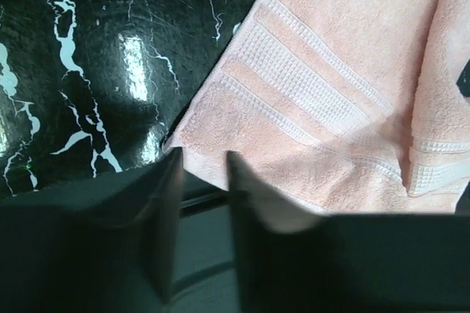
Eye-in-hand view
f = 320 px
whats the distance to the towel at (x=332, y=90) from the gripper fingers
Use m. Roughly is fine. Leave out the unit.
0.15
